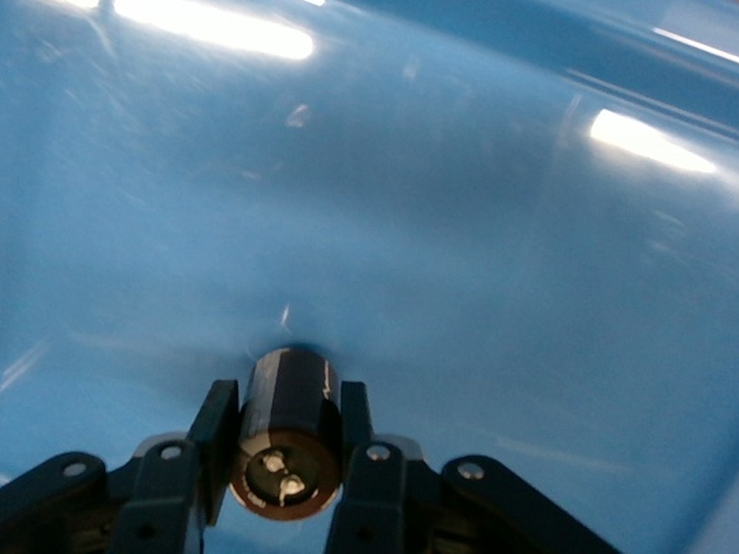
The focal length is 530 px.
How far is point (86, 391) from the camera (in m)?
0.18
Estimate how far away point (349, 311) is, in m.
0.17
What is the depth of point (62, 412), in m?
0.19
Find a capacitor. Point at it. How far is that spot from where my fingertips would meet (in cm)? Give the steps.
Where the fingertips would meet: pixel (287, 432), depth ≈ 16.4 cm
Capacitor: pixel (289, 411), depth ≈ 13.8 cm
Ahead = object depth − fingertip depth = 13.8 − 16.4 = -2.6 cm
Right of the fingertips ≈ 0.2 cm
Down from the fingertips ≈ -1.5 cm
Straight-line distance = √(ahead² + right² + down²) = √((-2.6)² + 0.2² + (-1.5)²) = 3.0 cm
